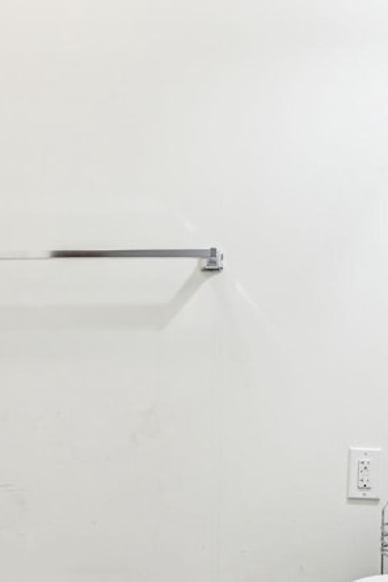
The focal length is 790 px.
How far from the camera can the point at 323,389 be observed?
5.48 ft

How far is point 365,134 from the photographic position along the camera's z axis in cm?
175

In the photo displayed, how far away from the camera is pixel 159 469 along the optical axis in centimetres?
162

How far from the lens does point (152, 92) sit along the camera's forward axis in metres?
1.72

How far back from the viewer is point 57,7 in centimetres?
172

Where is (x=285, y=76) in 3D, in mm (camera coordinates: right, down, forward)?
(184, -440, 1748)

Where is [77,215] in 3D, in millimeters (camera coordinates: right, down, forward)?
(-244, -156, 1671)

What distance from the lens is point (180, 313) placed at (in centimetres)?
166

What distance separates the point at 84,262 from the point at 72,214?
0.11 meters

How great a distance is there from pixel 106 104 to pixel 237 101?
0.27 m

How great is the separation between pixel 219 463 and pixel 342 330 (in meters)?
0.38

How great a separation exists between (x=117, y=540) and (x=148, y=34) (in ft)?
3.47

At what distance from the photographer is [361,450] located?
166 centimetres

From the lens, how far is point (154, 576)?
1.59m

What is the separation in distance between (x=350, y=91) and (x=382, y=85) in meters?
0.07

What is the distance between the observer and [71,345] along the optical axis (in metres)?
1.63

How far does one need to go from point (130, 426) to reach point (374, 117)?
0.82 m

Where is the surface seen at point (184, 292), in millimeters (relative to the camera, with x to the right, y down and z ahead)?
(-22, 6, 1663)
